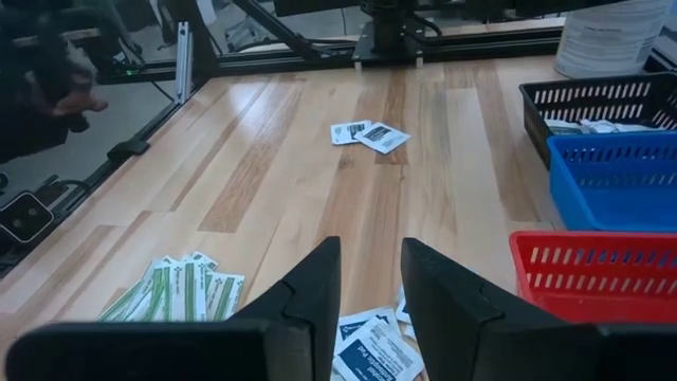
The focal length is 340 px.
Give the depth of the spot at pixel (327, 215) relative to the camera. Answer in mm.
Roughly 352 millimeters.

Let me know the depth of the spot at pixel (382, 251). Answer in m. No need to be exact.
About 0.31 meters from the camera.

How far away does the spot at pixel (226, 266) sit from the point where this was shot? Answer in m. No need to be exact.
I'd estimate 0.32 meters.

